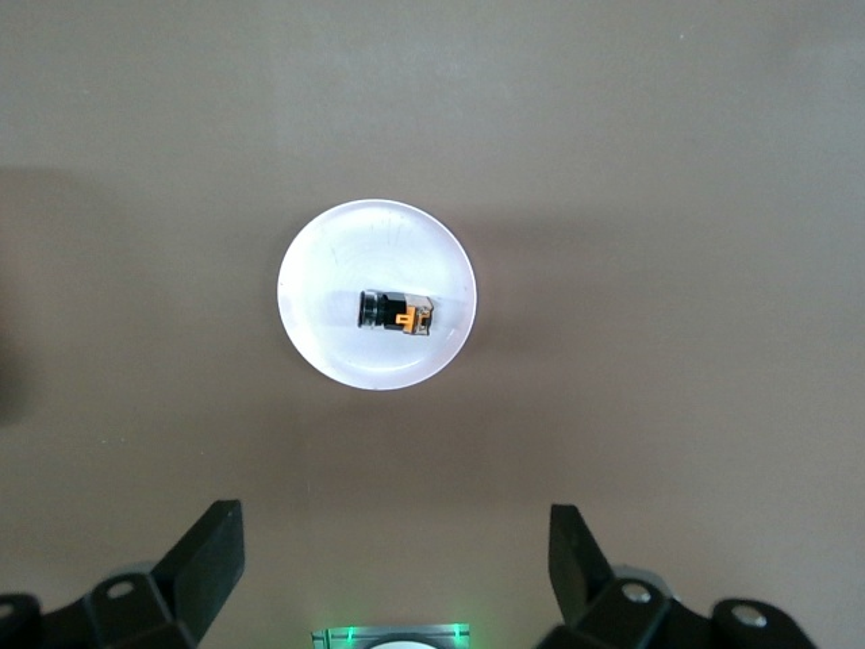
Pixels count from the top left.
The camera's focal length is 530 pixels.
Operator: If both were equally far from the lens, would the pale pink plate at x=339, y=258 block less of the view behind it than the orange switch?
Robot: no
Operator: Suppose the robot's fingers can barely span the pale pink plate at x=339, y=258. Would they span the orange switch?
Robot: yes
